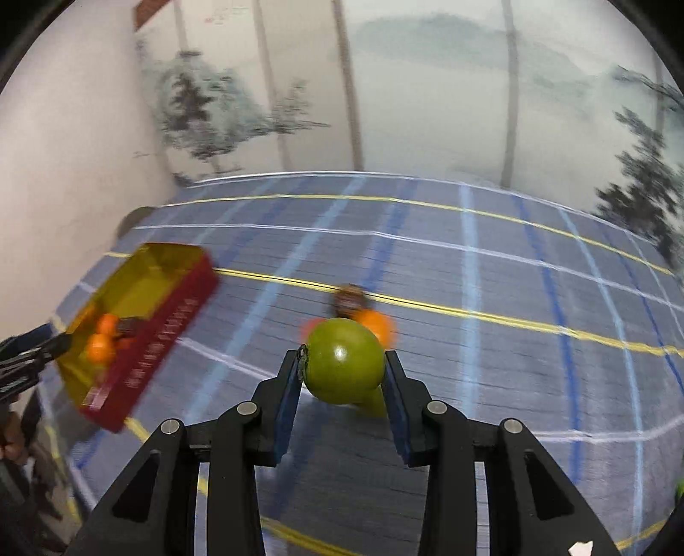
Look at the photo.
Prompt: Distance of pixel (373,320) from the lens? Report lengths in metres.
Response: Seen from the camera, pixel (373,320) lies at a depth of 0.198 metres.

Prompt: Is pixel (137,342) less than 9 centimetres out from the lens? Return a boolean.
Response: false

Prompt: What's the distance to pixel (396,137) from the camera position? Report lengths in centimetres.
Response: Seen from the camera, pixel (396,137) lies at a depth of 71.2 centimetres.

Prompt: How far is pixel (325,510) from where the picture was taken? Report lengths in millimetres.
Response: Pixel (325,510) has a depth from the camera of 125 millimetres.

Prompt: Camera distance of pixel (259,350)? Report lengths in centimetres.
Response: The estimated depth of pixel (259,350) from the camera is 22.7 centimetres.

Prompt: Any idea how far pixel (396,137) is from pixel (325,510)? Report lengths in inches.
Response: In the real scene, pixel (396,137) and pixel (325,510) are separated by 34.5 inches, point to point.

